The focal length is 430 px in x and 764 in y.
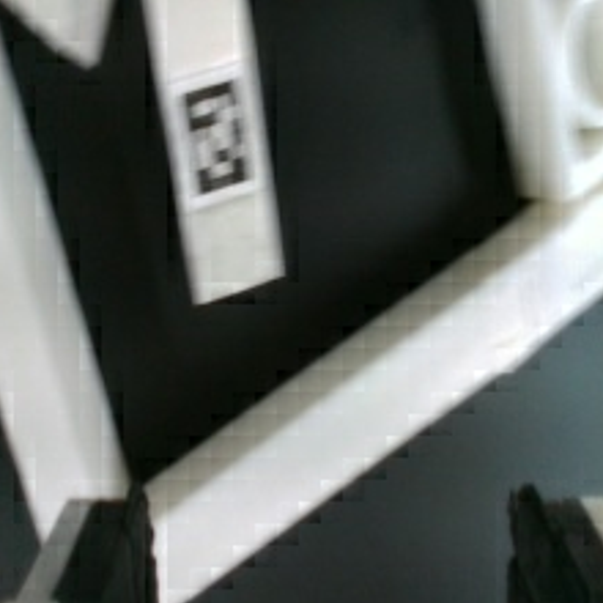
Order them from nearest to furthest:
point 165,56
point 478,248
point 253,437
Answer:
point 165,56, point 253,437, point 478,248

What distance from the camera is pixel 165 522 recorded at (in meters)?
0.158

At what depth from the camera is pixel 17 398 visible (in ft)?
0.515

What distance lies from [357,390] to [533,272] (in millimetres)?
72

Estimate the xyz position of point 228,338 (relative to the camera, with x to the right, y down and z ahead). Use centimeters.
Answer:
(-3.1, 0.9, 18.5)

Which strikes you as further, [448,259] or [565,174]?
[448,259]

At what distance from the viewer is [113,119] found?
172mm

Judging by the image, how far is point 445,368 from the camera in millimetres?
166

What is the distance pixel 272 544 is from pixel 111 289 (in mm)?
93

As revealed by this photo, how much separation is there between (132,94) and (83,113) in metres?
0.019

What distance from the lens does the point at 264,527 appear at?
0.534ft

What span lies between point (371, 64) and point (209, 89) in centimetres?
7.1

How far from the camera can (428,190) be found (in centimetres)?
18.9

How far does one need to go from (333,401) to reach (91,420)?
0.095 meters

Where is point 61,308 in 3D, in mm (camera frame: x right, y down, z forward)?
(-93, 1, 168)

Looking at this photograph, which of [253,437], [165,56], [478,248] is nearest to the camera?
[165,56]

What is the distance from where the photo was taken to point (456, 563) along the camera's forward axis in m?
0.206

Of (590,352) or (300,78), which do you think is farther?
(590,352)

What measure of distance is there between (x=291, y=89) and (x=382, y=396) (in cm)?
7.9

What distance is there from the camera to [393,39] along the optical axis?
182 mm

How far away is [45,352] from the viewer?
0.516ft

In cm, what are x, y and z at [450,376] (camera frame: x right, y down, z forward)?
(5.7, 1.6, 16.6)

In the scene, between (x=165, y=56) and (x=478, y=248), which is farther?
(x=478, y=248)
